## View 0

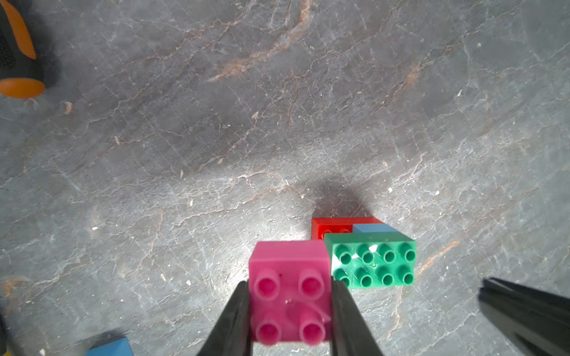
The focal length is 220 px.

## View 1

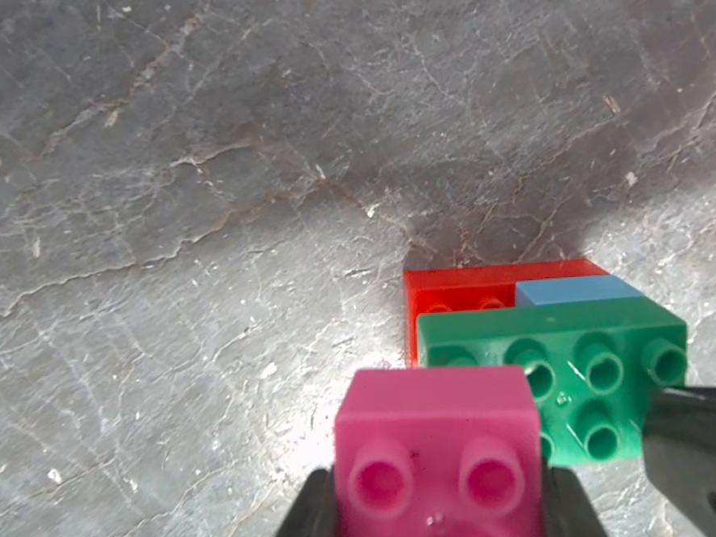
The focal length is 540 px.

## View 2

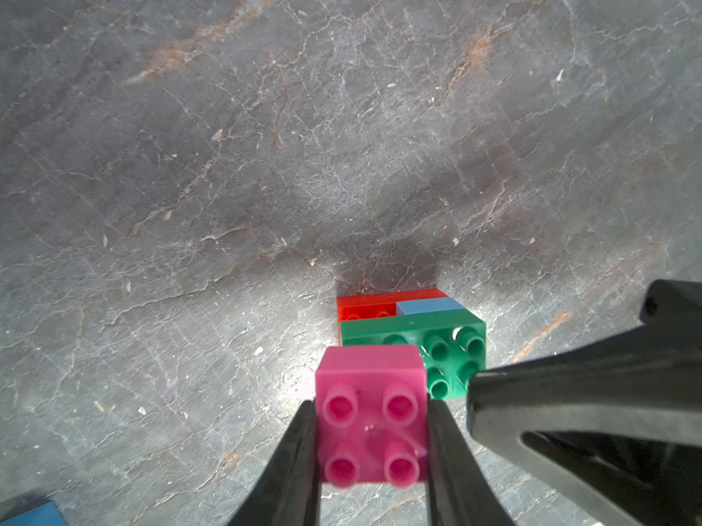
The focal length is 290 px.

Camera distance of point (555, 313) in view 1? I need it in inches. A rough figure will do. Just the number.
5
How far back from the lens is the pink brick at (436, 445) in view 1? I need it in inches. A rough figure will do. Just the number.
3
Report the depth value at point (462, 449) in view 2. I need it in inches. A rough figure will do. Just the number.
3
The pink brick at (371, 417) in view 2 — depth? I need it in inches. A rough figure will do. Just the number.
3
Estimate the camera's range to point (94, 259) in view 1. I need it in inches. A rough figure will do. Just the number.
7
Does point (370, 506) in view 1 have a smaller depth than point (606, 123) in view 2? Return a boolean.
true
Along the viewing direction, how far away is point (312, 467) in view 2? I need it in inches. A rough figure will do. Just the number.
3
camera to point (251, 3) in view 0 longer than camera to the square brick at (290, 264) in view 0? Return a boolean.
true
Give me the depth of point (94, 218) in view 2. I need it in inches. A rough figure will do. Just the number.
6
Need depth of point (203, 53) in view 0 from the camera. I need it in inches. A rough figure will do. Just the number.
7
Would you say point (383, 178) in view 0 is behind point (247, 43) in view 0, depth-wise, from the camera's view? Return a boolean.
true
